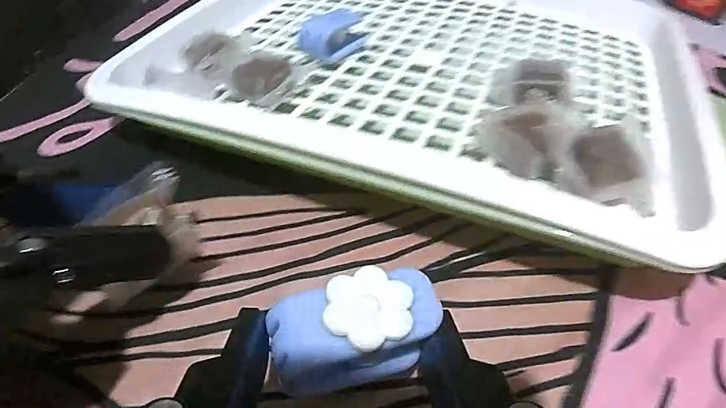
Q: With the gripper opened to 1.2 inches, will the white flower fit between the fingers? Return a boolean.
A: true
Q: which is deeper the white perforated tray or the white flower
A: The white perforated tray is deeper.
